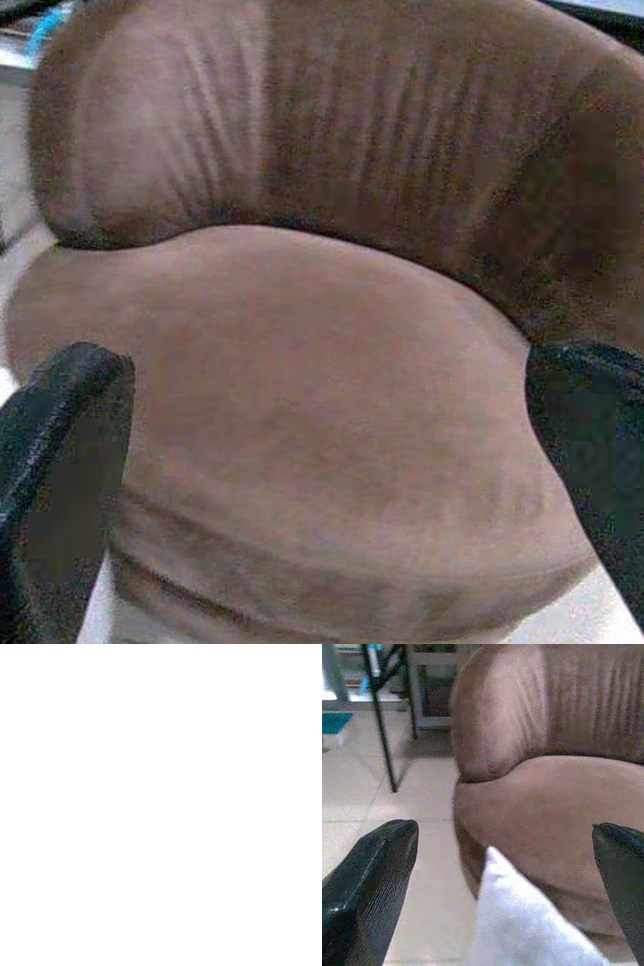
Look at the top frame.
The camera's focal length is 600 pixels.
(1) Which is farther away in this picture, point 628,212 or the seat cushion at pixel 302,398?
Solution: Farther: point 628,212
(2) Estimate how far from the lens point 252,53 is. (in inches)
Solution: That's 31.2 in.
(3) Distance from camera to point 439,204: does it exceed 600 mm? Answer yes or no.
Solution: Yes
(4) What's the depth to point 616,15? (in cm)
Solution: The depth is 91.4 cm.
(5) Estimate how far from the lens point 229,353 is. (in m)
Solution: 0.610 m or so.
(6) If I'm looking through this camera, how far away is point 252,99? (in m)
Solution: It's 0.808 m away.
